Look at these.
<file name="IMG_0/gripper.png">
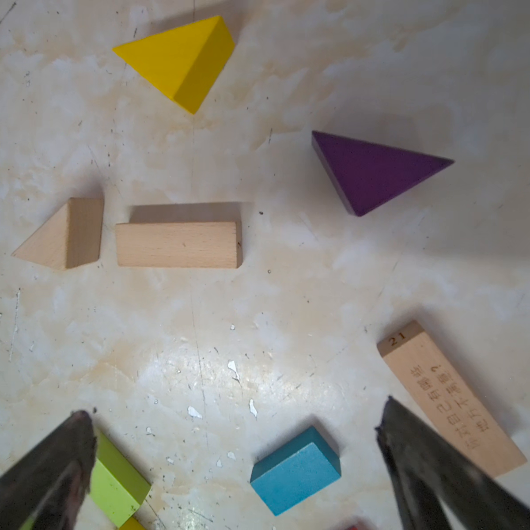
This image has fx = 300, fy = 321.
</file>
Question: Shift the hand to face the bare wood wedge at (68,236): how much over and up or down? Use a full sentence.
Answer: Pointing the fingers straight at the bare wood wedge at (68,236) calls for a shift of 3.9 inches to the left and 0.8 inches up.

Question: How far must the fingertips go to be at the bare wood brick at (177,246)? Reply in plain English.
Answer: Straight-line range from the fingertips to the bare wood brick at (177,246): 3.9 inches.

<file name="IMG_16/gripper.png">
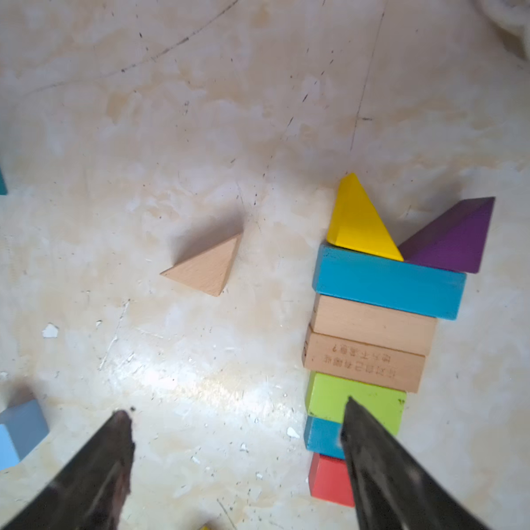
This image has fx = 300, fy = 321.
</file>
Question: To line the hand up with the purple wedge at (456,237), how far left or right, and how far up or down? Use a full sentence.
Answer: Pointing the fingers straight at the purple wedge at (456,237) calls for a shift of 5.0 inches to the right and 0.8 inches up.

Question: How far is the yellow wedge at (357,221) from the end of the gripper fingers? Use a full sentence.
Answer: The Euclidean distance from the gripper fingertips to the yellow wedge at (357,221) is 5.0 inches.

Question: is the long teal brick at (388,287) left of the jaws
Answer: no

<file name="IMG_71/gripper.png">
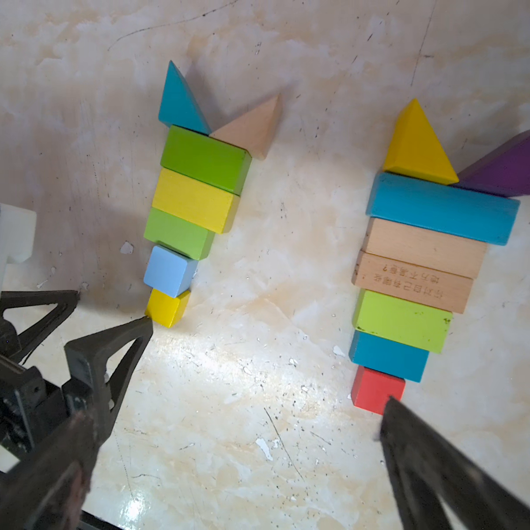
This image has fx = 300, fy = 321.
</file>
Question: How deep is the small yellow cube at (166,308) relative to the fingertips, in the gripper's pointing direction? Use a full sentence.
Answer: Along the tool axis, the small yellow cube at (166,308) sits beyond the tool tip by 5.3 inches.

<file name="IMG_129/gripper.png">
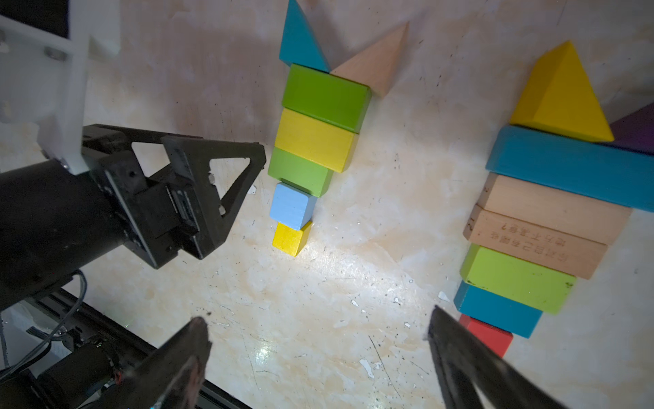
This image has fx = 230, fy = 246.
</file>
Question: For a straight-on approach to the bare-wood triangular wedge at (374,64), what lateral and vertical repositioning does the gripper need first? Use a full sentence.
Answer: The lateral and vertical move bringing the gripper in line with the bare-wood triangular wedge at (374,64) is 1.4 inches to the right and 3.7 inches up.

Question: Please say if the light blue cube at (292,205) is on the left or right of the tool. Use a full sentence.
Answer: With the gripper as reference, the light blue cube at (292,205) sits to the left.

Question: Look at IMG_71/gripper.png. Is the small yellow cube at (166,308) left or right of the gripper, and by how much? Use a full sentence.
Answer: Laterally, the small yellow cube at (166,308) lies away from the gripper tips by 2.4 inches to the left.

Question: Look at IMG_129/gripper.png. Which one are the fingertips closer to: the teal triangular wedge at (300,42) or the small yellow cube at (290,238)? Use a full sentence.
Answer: Given the teal triangular wedge at (300,42) and the small yellow cube at (290,238), the closer one to the gripper is the small yellow cube.

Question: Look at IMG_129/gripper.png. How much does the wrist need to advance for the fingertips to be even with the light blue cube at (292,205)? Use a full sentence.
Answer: The forward offset of the light blue cube at (292,205) from the gripper's fingertips along the gripper's pointing direction is 4.2 inches.

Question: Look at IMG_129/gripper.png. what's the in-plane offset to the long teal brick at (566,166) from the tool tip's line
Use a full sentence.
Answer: Depth aside, aligning with the long teal brick at (566,166) needs a move of 6.2 inches to the right and 1.5 inches up.

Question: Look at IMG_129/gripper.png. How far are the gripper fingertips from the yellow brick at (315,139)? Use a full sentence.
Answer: Measured at the fingertips, my distance to the yellow brick at (315,139) is 4.9 inches.

